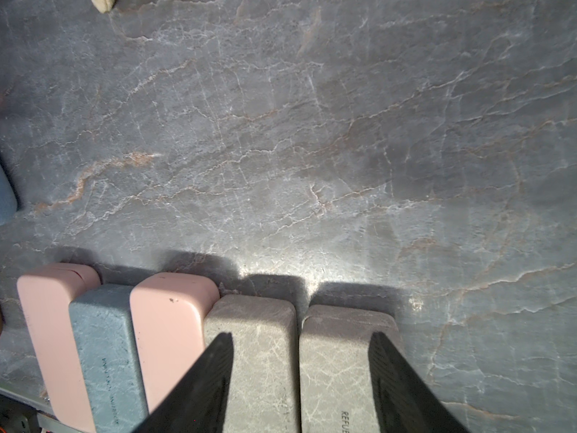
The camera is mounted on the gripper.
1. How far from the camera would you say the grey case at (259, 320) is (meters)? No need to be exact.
roughly 0.17 metres
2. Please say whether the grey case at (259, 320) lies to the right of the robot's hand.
no
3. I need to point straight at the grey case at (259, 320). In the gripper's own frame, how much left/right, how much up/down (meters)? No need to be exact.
left by 0.03 metres, down by 0.05 metres
